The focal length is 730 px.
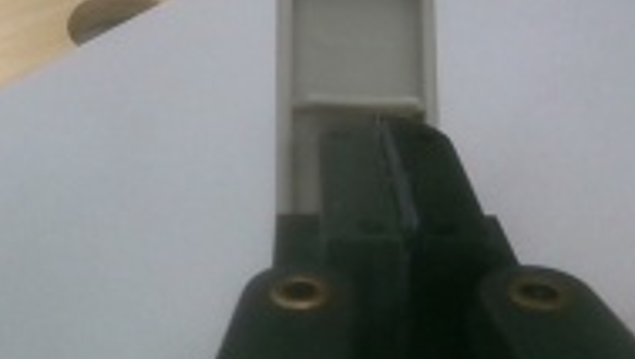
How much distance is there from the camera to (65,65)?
299mm

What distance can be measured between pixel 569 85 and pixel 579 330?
29.0 cm

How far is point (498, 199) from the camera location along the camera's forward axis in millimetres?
288

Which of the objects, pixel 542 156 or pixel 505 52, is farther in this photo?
pixel 505 52

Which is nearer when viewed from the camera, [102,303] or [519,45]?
[102,303]

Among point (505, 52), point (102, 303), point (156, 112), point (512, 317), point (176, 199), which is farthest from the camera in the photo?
point (505, 52)

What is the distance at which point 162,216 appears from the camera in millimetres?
261

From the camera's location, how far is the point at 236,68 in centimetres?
31.3

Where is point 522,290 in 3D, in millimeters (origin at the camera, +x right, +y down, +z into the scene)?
(21, 11, 75)

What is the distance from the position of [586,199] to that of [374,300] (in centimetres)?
23.6

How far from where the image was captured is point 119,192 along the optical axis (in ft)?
0.868

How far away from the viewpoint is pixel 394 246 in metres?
0.083

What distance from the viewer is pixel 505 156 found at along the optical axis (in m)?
0.303

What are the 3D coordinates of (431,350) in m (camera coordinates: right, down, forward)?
(0.013, 0.019, 0.084)

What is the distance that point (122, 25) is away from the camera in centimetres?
32.0
